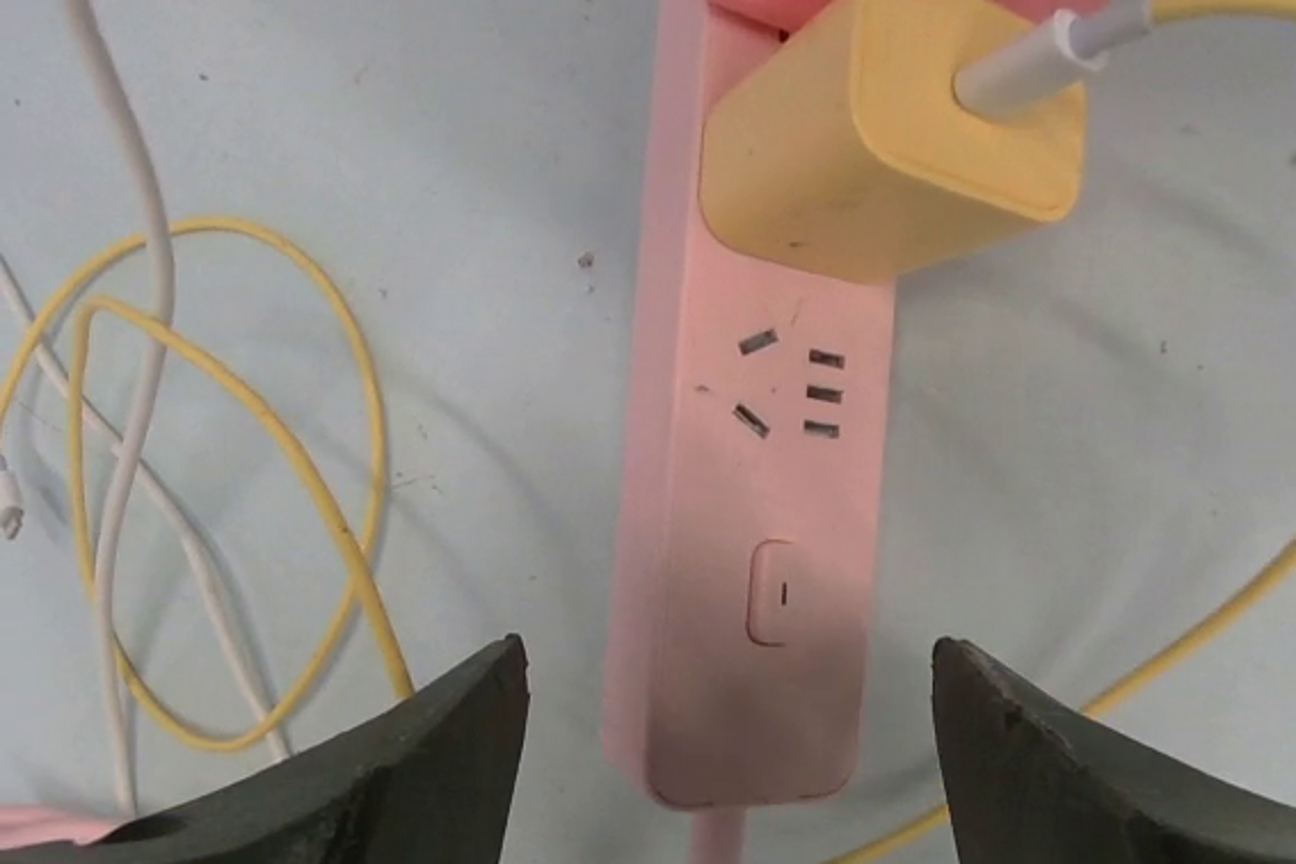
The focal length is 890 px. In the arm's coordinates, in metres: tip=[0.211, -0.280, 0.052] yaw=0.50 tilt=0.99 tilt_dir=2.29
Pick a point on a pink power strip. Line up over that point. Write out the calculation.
Pink power strip: at (760, 371)
Going straight down, the gripper lands at: (721, 646)
Error right in the image ≈ 0.007 m
Error up in the image ≈ 0.048 m
Image right, in the arm's axes = (cos(yaw), sin(yaw)) = (cos(0.50), sin(0.50)) = (0.878, 0.479)
Image up, in the arm's axes = (-sin(yaw), cos(yaw)) = (-0.479, 0.878)
Move = error right × image right + error up × image up = 0.007 × (0.878, 0.479) + 0.048 × (-0.479, 0.878) = (-0.017, 0.045) m
New position = tip + move = (0.211, -0.280) + (-0.017, 0.045) = (0.194, -0.235) m
Length of the move = √((-0.017)² + 0.045²) = 0.048 m
Lined up before moving (within 0.02 m)? 0.048 ≥ 0.02, so no
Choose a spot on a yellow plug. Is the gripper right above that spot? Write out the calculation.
Yellow plug: at (846, 165)
Going straight down, the gripper lands at: (721, 646)
Error right in the image ≈ 0.028 m
Error up in the image ≈ 0.066 m
Image right, in the arm's axes = (cos(yaw), sin(yaw)) = (cos(0.50), sin(0.50)) = (0.878, 0.479)
Image up, in the arm's axes = (-sin(yaw), cos(yaw)) = (-0.479, 0.878)
Move = error right × image right + error up × image up = 0.028 × (0.878, 0.479) + 0.066 × (-0.479, 0.878) = (-0.007, 0.071) m
New position = tip + move = (0.211, -0.280) + (-0.007, 0.071) = (0.204, -0.209) m
Length of the move = √((-0.007)² + 0.071²) = 0.071 m
Lined up (within 0.02 m)? 0.071 ≥ 0.02, so no
